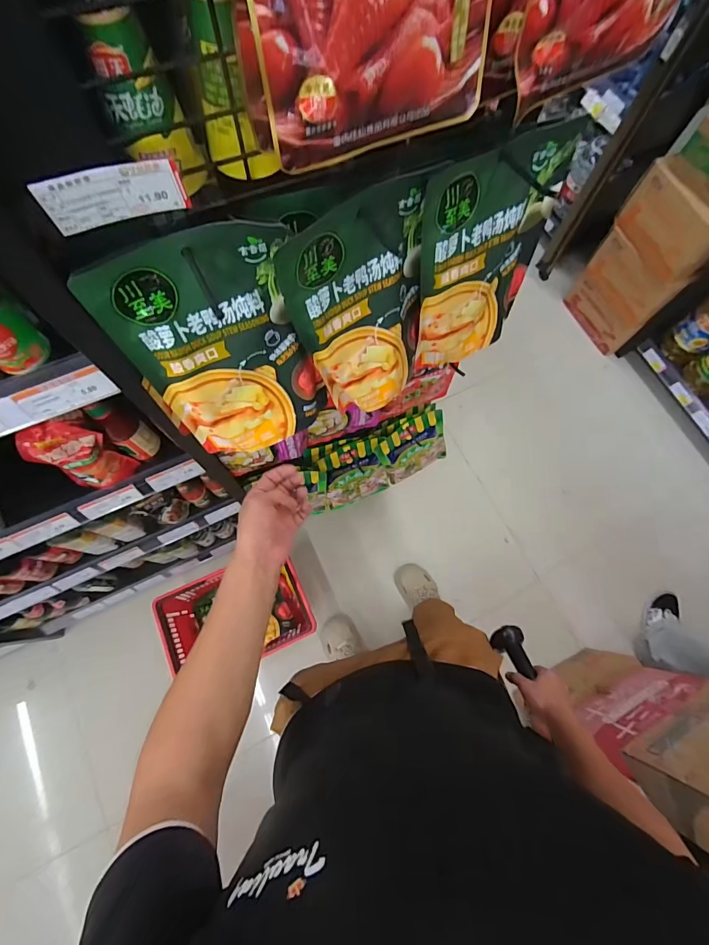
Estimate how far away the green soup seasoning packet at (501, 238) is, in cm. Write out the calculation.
Edges: (517, 132), (420, 369)
Physical size ≈ 30.3 cm
Apparent size = √((517 - 420)² + (369 - 132)²) = 256 px
Focal length ≈ 400 px
Distance = focal length × physical size / apparent size = 400 × 30.3 / 256 = 47.3 cm
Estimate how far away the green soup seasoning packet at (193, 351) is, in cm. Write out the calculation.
Edges: (71, 277), (315, 419)
Physical size ≈ 29.9 cm
Apparent size = √((315 - 71)² + (419 - 277)²) = 282 px
Distance = focal length × physical size / apparent size = 400 × 29.9 / 282 = 42.4 cm
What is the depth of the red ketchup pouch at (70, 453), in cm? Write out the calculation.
Edges: (25, 429), (130, 476)
Physical size ≈ 17.1 cm
Apparent size = √((130 - 25)² + (476 - 429)²) = 115 px
Distance = focal length × physical size / apparent size = 400 × 17.1 / 115 = 59.5 cm
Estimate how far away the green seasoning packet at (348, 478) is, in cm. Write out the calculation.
Edges: (313, 504), (388, 475)
Physical size ≈ 20.3 cm
Apparent size = √((388 - 313)² + (504 - 475)²) = 80 px
Distance = focal length × physical size / apparent size = 400 × 20.3 / 80 = 101.5 cm
